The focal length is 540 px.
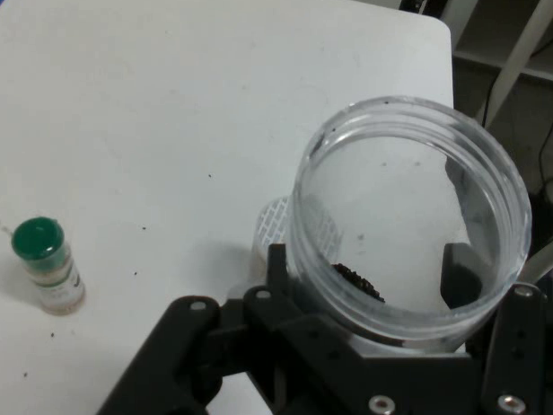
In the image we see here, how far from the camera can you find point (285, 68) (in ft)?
2.304

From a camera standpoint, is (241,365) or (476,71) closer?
(241,365)

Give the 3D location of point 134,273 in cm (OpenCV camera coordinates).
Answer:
(-13.5, 6.3, 51.7)

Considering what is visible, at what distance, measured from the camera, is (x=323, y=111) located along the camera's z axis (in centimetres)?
66.8

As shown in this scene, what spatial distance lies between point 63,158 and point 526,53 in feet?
3.315

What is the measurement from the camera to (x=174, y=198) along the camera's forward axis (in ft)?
1.870

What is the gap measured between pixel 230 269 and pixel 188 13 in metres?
0.393

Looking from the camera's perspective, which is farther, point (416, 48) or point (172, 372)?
point (416, 48)

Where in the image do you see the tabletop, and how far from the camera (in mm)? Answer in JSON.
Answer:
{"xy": [173, 111], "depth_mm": 638}

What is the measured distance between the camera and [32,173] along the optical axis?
567 mm

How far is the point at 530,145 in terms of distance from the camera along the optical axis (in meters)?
1.450

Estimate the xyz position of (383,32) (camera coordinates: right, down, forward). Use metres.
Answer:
(0.151, -0.247, 0.769)

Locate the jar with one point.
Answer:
[410,219]

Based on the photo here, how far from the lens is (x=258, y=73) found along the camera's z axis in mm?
692

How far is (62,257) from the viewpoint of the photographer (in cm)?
42.7

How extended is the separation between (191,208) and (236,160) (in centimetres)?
8.2

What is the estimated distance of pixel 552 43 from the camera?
1211 mm

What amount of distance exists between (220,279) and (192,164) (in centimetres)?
14.4

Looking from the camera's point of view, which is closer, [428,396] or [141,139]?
[428,396]
